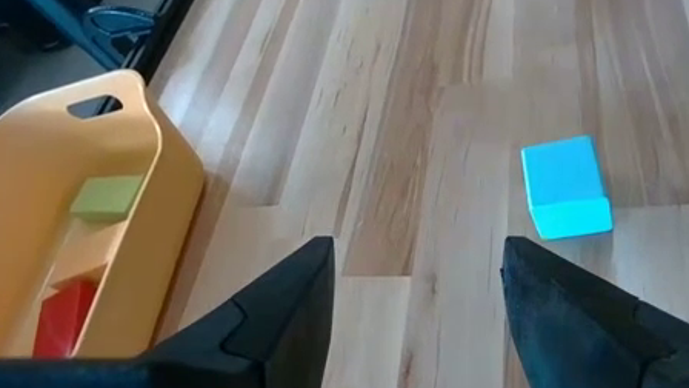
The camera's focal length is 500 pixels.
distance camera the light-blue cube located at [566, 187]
about 0.189 m
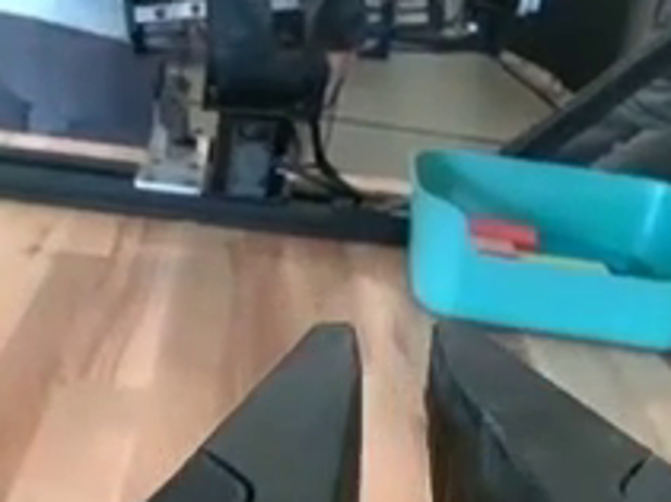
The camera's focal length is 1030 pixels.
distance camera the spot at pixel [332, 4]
about 0.564 m
